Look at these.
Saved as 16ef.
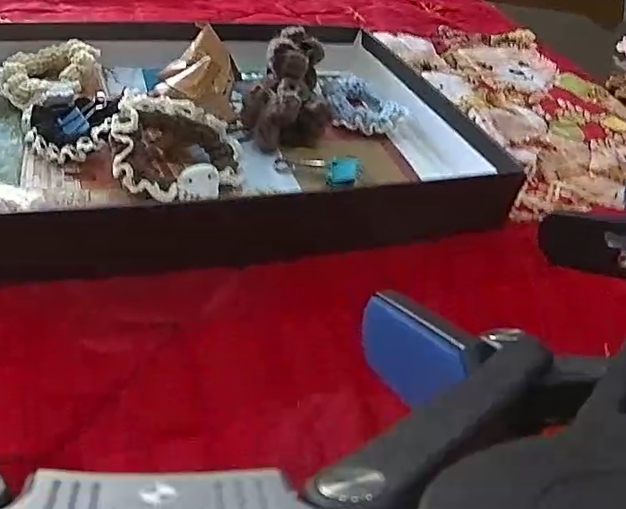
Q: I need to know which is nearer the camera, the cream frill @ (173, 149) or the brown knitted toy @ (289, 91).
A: the cream frill
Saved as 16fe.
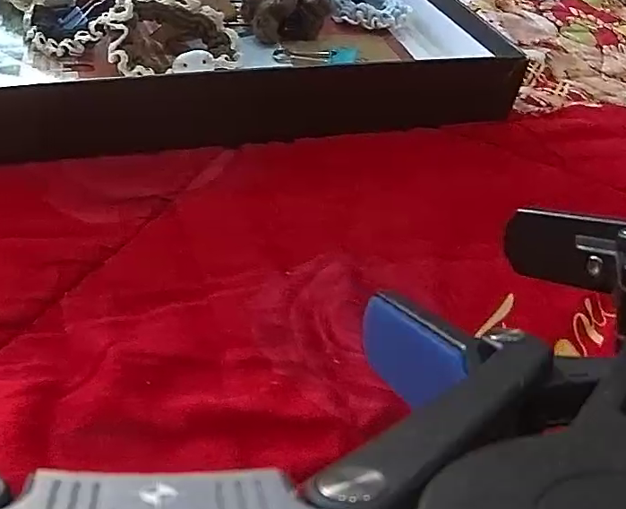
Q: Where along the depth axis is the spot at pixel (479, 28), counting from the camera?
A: 0.395 meters
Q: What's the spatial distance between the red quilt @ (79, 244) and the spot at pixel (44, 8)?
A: 0.189 meters
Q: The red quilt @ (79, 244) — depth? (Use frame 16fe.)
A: 0.252 meters
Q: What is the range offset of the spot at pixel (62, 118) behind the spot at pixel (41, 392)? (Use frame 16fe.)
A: 0.071 meters
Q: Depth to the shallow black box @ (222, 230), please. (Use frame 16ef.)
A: 0.307 meters
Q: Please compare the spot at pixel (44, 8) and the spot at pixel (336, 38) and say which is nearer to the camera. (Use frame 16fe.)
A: the spot at pixel (44, 8)
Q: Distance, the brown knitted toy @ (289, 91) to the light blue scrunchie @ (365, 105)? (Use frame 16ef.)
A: 0.080 meters
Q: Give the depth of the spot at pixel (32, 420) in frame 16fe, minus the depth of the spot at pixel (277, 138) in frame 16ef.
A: -0.206 meters
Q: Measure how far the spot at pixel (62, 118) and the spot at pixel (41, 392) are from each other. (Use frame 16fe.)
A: 0.129 meters
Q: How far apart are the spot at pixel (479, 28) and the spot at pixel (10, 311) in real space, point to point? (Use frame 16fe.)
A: 0.319 meters
